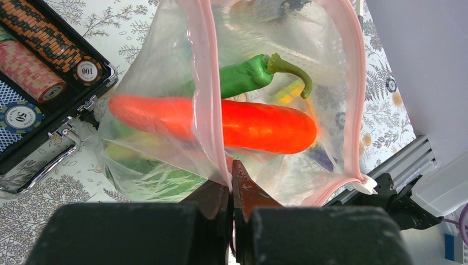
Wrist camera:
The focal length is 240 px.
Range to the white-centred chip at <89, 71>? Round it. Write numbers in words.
thirty-two centimetres
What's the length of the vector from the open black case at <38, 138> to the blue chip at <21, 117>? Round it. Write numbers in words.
three centimetres
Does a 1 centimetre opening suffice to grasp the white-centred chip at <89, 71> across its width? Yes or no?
no
